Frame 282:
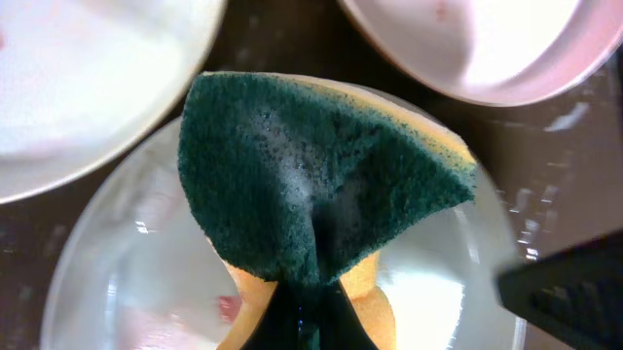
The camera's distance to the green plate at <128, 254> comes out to 12.5 cm.
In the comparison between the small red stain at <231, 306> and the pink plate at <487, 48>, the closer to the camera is the small red stain.
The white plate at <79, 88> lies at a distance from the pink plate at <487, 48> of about 18.7 cm.
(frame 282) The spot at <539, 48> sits 17.1 cm from the camera.
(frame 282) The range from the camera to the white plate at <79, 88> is 11.7 cm.
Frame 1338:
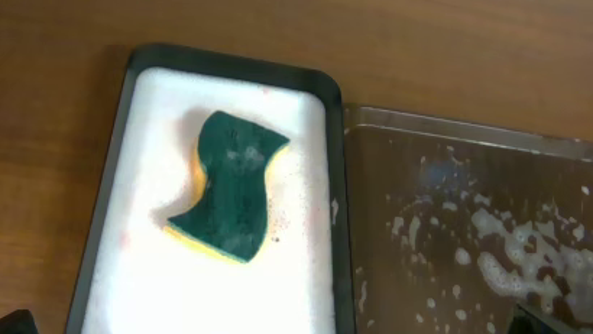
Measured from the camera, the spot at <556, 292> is 42.9 cm away.
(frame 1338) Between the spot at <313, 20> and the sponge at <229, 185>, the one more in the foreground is the sponge at <229, 185>.
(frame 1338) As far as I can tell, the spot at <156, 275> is 32.8 cm from the camera.
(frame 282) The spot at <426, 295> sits 15.5 cm from the camera.
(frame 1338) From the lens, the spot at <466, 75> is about 54.8 cm away.
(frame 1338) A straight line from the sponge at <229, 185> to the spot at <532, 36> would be 48.6 cm long.
